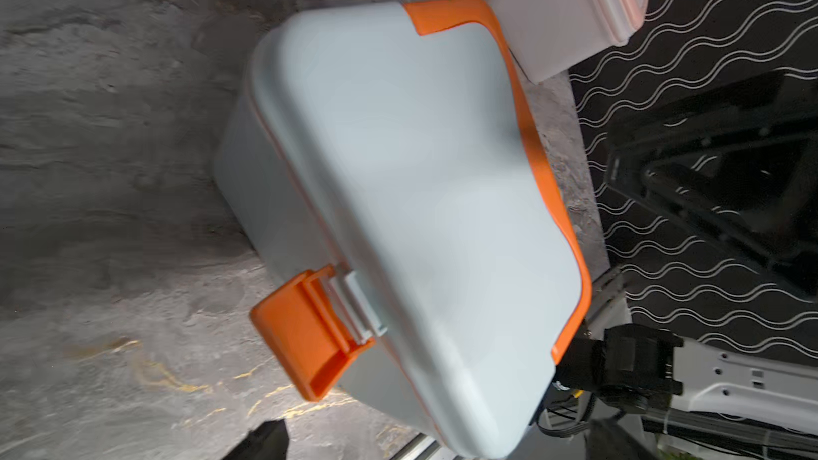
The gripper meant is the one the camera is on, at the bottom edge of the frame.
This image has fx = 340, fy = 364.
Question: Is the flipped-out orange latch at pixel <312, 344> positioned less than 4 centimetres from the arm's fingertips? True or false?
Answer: False.

